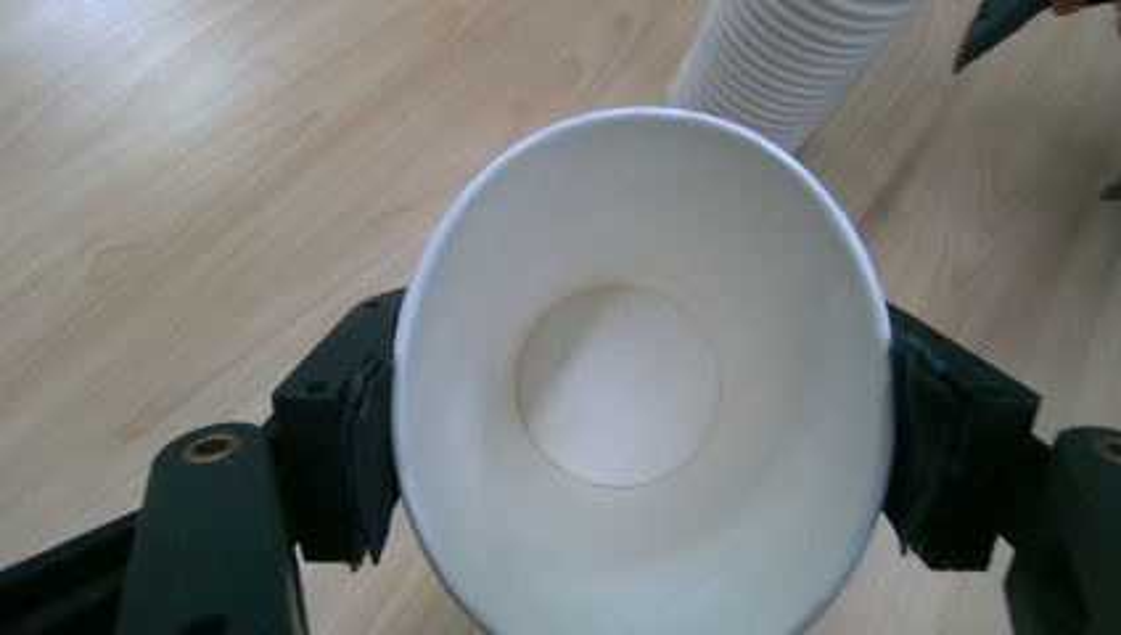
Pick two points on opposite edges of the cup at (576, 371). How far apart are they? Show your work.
Actual span ≈ 7.1 cm
Endpoints: (395, 371), (889, 371)
Span in pixels = 889 - 395 = 494 px
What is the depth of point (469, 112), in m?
0.271
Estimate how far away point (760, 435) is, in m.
0.105
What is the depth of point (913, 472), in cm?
7.6
